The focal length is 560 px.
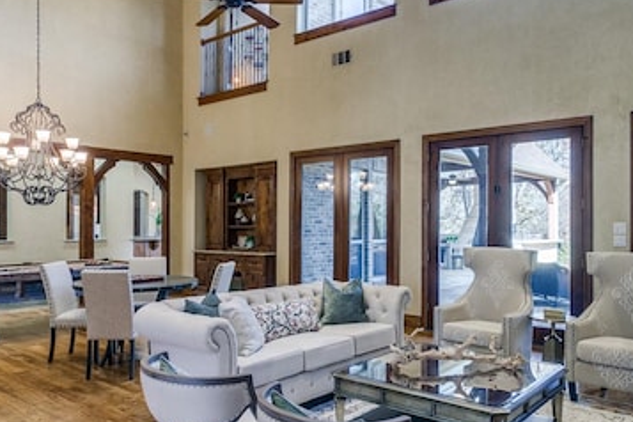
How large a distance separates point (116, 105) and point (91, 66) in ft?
2.32

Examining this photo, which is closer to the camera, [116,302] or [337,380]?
[337,380]

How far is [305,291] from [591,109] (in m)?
3.47

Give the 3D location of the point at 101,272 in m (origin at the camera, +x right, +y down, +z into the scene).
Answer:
(-1.85, 0.53, 4.80)

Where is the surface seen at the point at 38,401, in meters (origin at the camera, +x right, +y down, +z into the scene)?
(-2.10, 1.44, 4.18)

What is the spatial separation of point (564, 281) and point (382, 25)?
3.93 metres

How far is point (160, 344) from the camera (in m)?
3.60

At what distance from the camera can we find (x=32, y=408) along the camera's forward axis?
4.02 metres

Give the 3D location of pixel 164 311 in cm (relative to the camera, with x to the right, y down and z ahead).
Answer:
(-98, 65, 358)

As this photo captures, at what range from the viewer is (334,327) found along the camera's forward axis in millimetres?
4542

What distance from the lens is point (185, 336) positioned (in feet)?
10.8

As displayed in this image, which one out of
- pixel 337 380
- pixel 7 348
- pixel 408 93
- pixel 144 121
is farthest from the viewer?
pixel 144 121

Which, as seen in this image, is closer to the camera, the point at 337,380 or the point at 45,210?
the point at 337,380

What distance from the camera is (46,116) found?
7.95 meters

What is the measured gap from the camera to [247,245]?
959 cm

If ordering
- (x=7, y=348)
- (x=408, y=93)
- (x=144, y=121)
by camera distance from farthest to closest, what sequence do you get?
(x=144, y=121) → (x=408, y=93) → (x=7, y=348)

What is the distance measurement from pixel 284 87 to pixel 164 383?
22.6 feet

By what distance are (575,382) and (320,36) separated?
5.82 metres

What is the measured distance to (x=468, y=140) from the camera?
659 cm

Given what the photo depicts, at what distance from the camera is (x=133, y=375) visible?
4.84m

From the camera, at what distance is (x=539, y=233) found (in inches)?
240

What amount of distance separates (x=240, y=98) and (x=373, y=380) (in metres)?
6.92

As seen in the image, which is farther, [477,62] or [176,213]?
[176,213]
